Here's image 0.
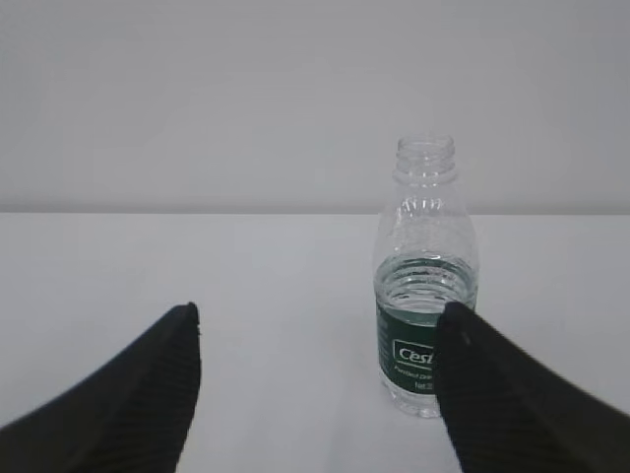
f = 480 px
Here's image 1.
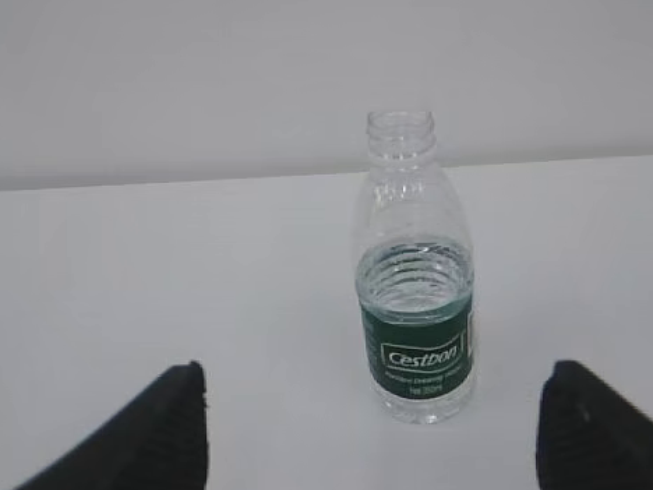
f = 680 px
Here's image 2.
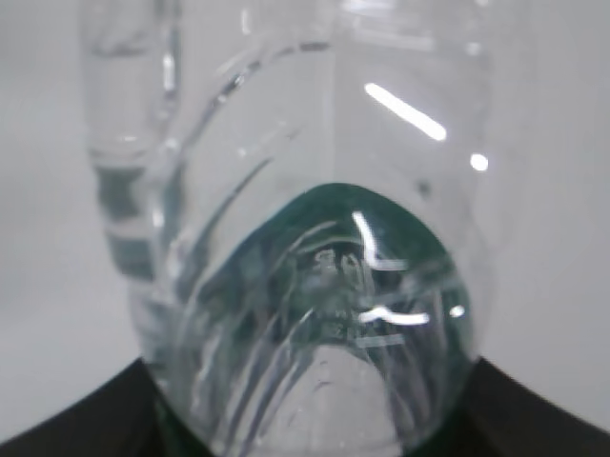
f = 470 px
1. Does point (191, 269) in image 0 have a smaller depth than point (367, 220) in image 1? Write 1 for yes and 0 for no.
0
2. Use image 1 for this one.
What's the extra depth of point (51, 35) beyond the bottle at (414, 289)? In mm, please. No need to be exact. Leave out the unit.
232
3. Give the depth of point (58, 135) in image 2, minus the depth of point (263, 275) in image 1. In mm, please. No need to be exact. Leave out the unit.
-257
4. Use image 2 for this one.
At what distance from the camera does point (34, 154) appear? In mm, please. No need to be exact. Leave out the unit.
232
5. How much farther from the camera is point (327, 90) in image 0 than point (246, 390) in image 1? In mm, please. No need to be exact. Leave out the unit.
79
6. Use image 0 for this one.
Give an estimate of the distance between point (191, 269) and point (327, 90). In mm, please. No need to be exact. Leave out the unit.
229
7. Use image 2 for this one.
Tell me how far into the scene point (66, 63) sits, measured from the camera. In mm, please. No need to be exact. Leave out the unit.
242
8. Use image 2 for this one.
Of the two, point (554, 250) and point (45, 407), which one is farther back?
point (554, 250)
